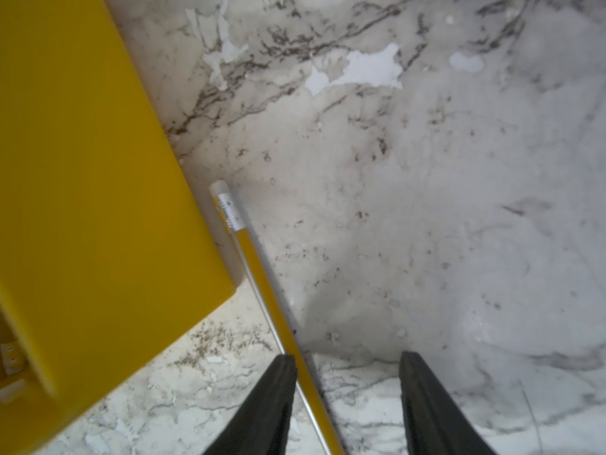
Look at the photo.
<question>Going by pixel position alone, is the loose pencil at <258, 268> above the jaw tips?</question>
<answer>yes</answer>
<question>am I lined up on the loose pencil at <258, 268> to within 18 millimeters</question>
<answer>no</answer>
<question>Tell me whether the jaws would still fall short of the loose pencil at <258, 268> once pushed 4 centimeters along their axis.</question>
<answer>no</answer>
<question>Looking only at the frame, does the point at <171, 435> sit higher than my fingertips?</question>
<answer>no</answer>
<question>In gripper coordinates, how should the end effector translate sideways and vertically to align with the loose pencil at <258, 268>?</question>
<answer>left by 34 millimeters, up by 28 millimeters</answer>
